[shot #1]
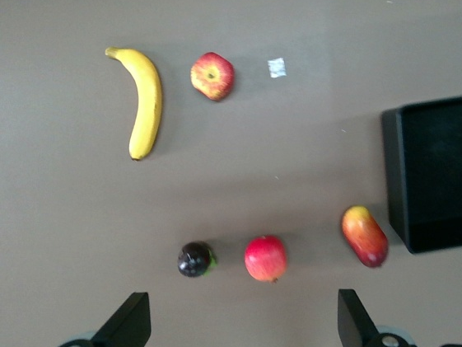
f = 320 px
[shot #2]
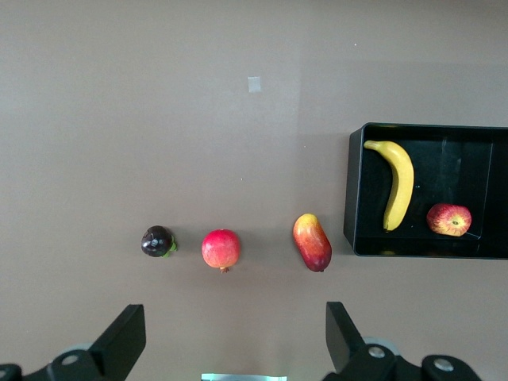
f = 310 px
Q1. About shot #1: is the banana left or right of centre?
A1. left

